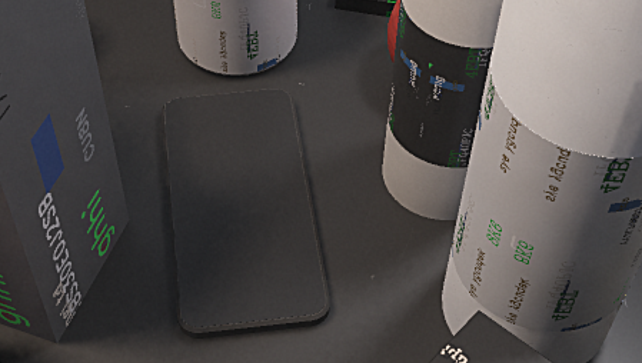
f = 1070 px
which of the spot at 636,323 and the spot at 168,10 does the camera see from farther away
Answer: The spot at 168,10.
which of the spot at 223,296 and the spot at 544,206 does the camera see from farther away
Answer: The spot at 223,296.
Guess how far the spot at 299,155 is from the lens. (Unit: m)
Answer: 0.535 metres.
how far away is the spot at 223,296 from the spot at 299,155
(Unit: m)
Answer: 0.090 metres.
